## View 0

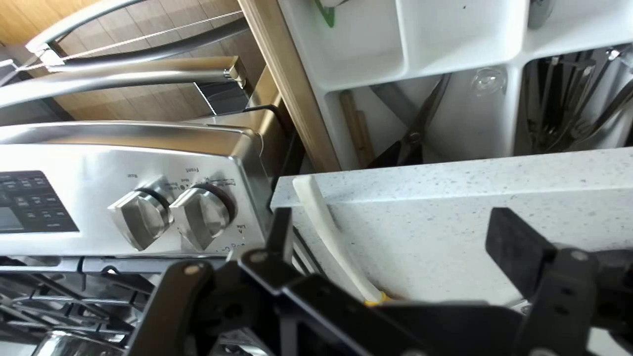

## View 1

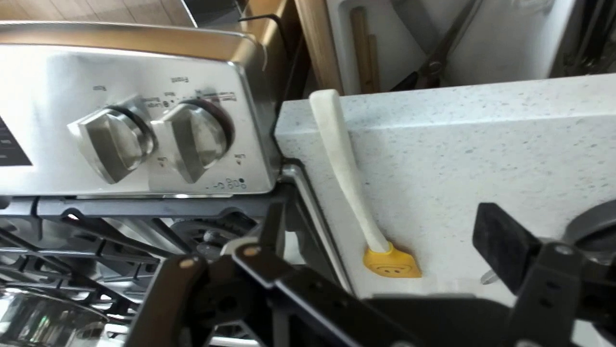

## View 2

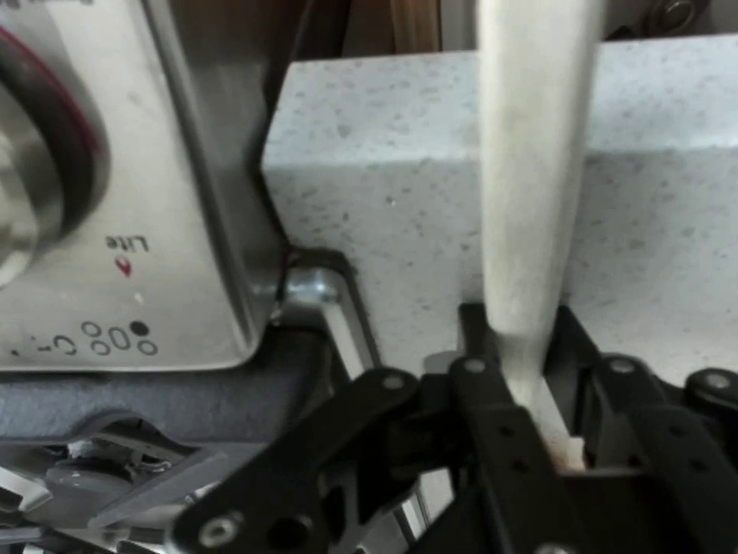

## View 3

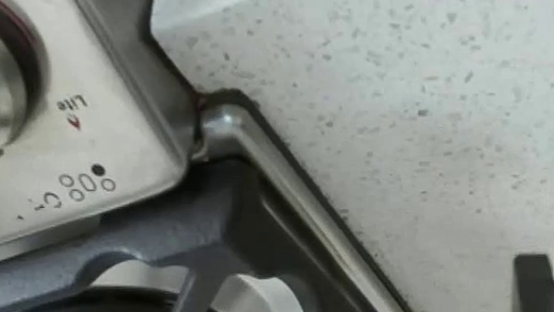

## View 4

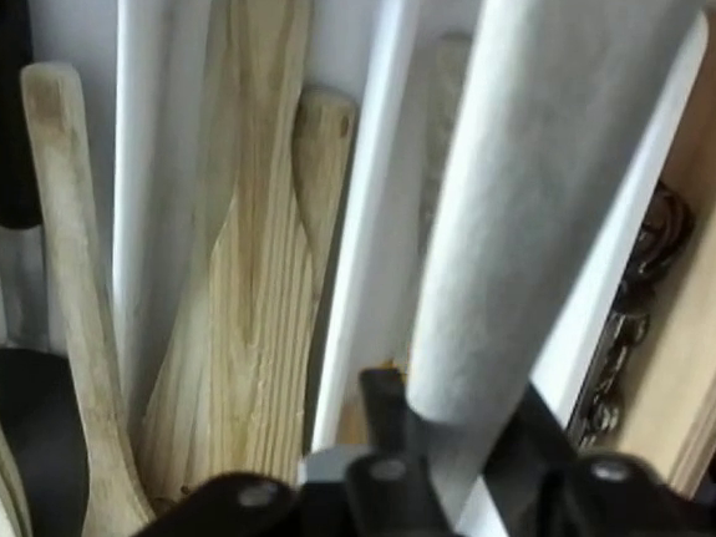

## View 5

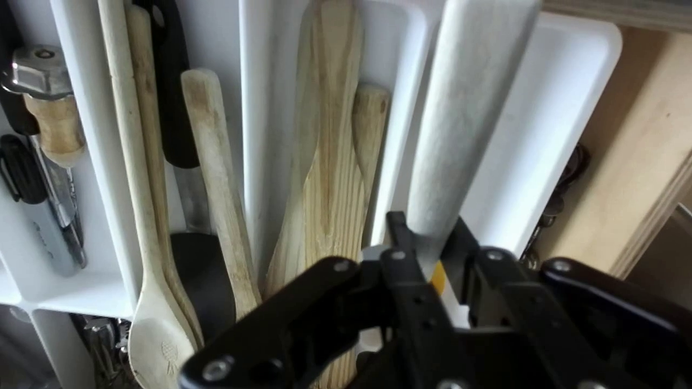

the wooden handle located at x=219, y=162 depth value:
25 centimeters
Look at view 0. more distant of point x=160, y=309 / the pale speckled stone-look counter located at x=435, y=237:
the pale speckled stone-look counter located at x=435, y=237
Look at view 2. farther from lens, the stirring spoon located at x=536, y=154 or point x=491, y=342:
point x=491, y=342
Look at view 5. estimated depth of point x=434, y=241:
15 centimeters
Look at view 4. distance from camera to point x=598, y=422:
40 centimeters
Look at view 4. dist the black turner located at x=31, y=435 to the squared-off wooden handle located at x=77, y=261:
10 centimeters
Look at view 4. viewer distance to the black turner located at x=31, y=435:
40 centimeters
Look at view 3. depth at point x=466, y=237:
33 centimeters
